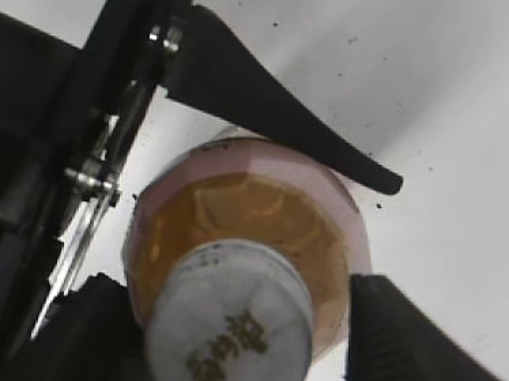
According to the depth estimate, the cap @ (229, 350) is 10.8 centimeters from the camera.
